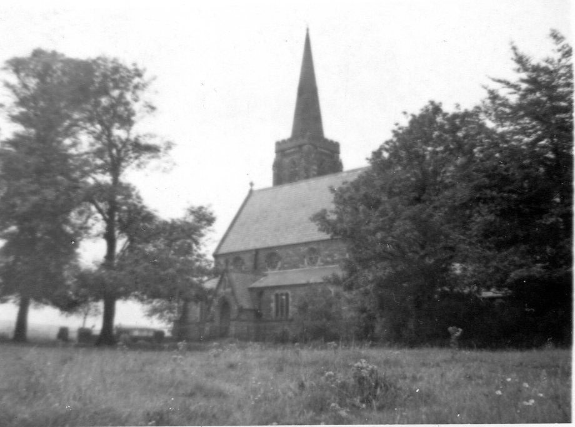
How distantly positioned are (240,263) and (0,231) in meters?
29.1

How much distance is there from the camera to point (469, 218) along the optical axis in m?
18.1

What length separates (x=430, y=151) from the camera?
25.1 meters

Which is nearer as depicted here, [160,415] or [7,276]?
[160,415]

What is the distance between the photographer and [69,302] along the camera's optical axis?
59.1 ft

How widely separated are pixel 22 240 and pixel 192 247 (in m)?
6.79

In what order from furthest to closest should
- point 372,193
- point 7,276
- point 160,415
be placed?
point 372,193 → point 7,276 → point 160,415

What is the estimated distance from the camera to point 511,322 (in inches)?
955

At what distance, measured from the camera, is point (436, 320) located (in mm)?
24125

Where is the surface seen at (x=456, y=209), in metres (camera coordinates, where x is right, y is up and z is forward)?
(5.76, 0.14, 18.70)

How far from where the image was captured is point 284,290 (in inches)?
1523

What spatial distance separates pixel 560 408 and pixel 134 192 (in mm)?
14018

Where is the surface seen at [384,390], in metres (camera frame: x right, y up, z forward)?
(1.57, -2.88, 8.93)

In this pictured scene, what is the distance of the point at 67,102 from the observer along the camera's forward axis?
1603 cm

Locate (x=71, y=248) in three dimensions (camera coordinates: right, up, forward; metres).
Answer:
(-6.75, -1.08, 17.16)

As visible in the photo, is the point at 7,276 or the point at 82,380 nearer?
the point at 82,380

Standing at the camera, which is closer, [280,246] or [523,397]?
[523,397]

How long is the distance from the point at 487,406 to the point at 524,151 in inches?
340

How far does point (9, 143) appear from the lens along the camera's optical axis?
15.0m

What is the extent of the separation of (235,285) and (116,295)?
20381mm

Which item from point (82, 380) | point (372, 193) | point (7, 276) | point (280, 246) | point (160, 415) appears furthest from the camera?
point (280, 246)

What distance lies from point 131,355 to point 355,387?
7707 mm

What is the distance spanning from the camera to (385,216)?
24.2 meters
